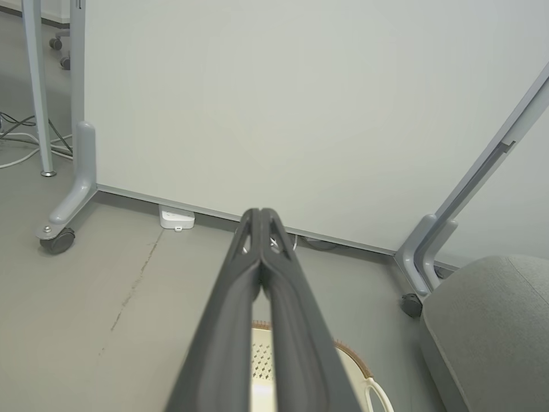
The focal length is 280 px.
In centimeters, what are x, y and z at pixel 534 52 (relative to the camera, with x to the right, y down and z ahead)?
(57.1, -33.6, 58.2)

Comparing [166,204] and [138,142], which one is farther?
[166,204]

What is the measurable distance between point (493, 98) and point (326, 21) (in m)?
0.438

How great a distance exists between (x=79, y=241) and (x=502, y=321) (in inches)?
35.09

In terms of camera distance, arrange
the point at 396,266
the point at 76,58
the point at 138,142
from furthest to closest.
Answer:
1. the point at 396,266
2. the point at 138,142
3. the point at 76,58

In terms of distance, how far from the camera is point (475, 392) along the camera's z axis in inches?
19.33

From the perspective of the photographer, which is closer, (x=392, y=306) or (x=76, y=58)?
(x=76, y=58)

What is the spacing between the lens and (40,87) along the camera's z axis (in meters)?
0.675

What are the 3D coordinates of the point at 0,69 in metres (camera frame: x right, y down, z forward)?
(-1.352, -0.674, 1.258)

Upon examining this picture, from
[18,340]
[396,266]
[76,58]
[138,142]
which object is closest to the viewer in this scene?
[18,340]

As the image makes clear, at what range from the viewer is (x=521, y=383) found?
42.7cm

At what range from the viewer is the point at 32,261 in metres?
0.574

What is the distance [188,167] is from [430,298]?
0.670 metres

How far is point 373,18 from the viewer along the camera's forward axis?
0.537 meters

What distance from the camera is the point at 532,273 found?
0.509 m

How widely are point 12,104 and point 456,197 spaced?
1.642 m

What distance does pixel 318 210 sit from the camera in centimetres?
80.0

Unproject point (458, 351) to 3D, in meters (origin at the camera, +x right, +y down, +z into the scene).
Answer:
(0.359, 0.283, 0.547)

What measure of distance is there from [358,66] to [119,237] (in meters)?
0.698

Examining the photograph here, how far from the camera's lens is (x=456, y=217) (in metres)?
0.842

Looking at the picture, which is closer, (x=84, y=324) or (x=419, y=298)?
(x=84, y=324)

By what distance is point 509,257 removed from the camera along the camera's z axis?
56.0cm

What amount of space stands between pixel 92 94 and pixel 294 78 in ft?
1.465
